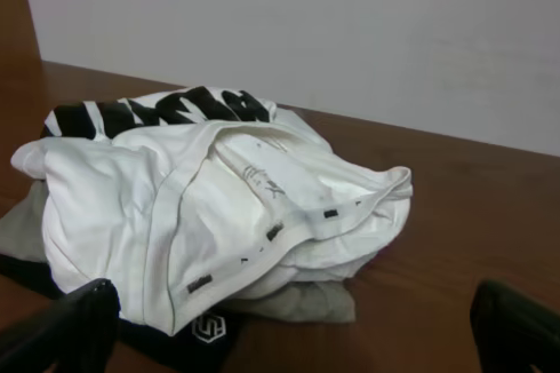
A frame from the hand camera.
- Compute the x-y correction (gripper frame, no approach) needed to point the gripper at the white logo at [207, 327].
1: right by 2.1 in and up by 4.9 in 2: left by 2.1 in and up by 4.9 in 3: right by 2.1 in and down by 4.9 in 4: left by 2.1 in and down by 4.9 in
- 4
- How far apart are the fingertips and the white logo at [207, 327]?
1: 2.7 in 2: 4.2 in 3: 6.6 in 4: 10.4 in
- 3
